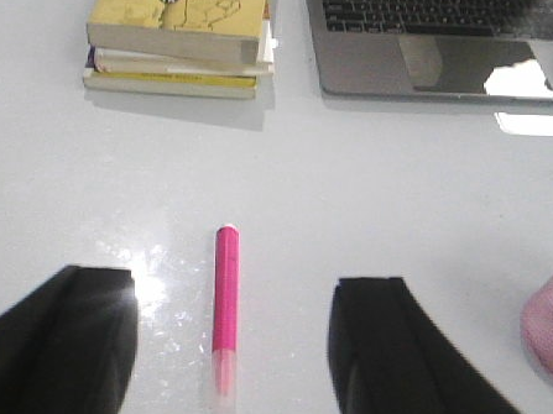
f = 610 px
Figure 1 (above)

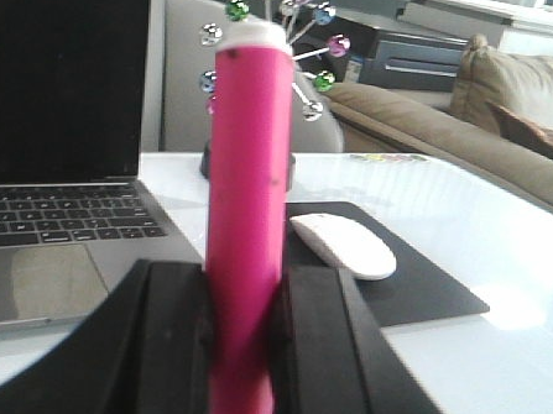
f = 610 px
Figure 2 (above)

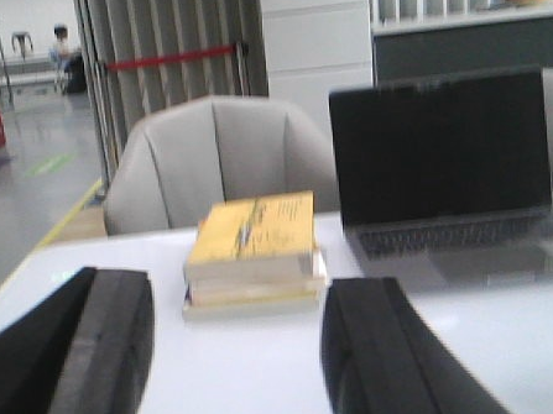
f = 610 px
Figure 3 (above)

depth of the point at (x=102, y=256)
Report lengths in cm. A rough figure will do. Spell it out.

Ninety centimetres

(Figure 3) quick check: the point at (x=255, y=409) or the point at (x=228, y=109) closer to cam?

The point at (x=255, y=409)

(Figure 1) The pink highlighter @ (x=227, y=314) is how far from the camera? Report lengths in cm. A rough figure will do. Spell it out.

Forty centimetres

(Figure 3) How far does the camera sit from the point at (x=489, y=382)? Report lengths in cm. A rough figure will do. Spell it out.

Fifty-four centimetres

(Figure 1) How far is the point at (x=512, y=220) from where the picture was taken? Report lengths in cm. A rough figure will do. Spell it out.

Forty-nine centimetres

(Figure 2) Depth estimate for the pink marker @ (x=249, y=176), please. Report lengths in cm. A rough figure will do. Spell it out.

Eleven centimetres

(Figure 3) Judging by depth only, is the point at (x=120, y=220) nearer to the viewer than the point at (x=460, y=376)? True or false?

False

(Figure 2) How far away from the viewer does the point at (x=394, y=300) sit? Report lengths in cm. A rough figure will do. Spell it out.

Fifty centimetres

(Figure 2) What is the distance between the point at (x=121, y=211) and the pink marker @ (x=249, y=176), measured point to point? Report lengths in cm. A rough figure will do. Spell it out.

Forty-three centimetres

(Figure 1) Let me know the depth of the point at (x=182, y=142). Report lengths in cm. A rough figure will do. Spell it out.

Fifty centimetres

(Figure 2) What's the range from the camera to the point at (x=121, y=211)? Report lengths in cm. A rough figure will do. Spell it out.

Fifty-two centimetres

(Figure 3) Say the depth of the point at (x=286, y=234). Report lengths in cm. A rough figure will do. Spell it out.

Seventy-two centimetres

